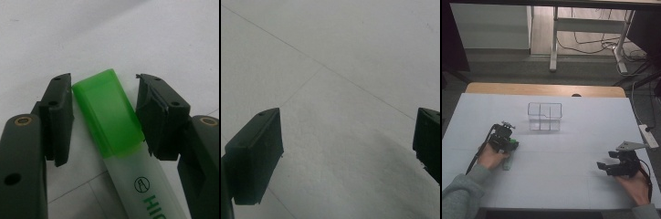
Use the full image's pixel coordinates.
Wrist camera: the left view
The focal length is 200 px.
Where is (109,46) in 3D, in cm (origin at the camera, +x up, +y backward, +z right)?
(3.7, -11.6, -0.1)

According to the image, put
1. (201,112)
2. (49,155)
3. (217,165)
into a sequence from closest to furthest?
(217,165) < (49,155) < (201,112)

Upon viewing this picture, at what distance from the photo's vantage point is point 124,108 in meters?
0.097

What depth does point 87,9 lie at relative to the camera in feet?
0.387

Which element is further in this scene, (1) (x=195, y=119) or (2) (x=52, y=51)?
(2) (x=52, y=51)

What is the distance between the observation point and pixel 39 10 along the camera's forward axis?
0.375 feet

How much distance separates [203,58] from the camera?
12.2 centimetres

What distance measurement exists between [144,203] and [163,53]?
8.2cm

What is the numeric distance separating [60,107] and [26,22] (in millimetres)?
74

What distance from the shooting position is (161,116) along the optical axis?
0.074 metres

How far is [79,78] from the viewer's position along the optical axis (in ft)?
0.364

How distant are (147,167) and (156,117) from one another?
0.097ft

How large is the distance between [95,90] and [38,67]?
0.038m

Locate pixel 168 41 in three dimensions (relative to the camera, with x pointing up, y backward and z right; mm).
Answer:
(40, -121, 35)

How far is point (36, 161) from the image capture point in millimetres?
51

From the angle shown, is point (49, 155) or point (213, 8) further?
point (213, 8)

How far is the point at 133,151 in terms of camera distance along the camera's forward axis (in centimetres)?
9.5
